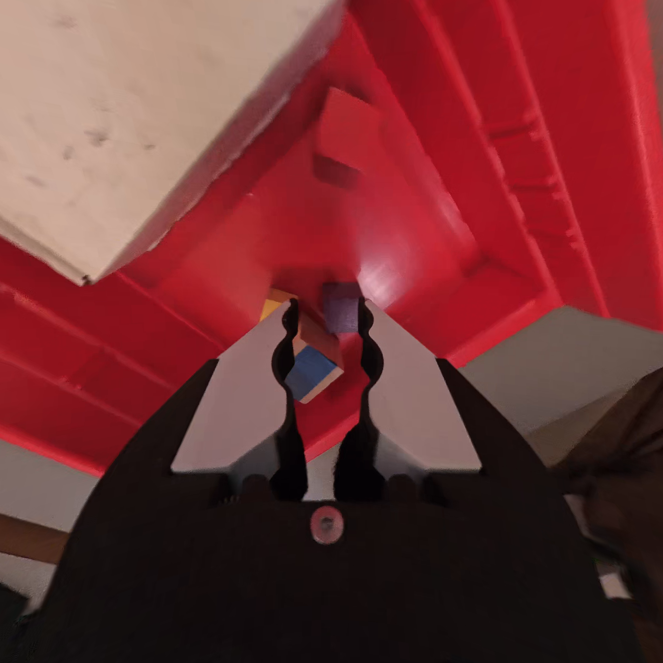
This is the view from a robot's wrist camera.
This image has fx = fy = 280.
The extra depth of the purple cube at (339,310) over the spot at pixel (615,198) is 87 mm.
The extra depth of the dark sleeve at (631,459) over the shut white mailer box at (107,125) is 250 mm.
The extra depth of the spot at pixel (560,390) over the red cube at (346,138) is 137 mm.
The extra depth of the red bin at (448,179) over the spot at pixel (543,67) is 80 mm.
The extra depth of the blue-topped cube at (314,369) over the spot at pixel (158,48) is 86 mm.
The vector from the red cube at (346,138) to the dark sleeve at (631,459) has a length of 495 mm.
